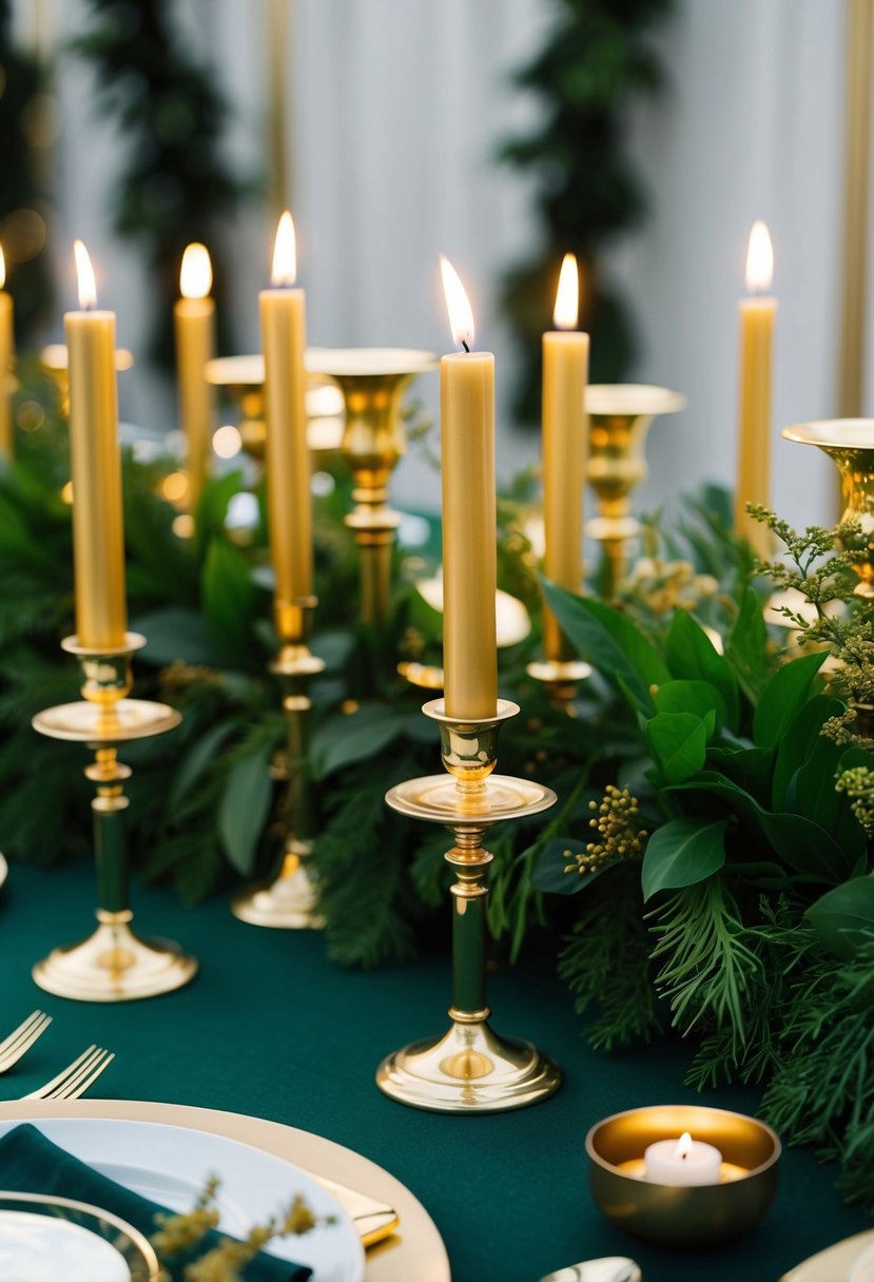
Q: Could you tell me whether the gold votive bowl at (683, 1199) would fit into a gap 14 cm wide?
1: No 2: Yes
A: 2
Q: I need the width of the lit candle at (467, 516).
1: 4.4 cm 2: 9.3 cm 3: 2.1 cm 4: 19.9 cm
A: 3
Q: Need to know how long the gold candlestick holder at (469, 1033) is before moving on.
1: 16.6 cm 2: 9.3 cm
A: 1
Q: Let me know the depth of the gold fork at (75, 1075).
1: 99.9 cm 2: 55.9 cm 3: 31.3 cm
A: 1
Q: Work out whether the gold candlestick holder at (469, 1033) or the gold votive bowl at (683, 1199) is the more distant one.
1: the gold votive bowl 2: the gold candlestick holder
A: 2
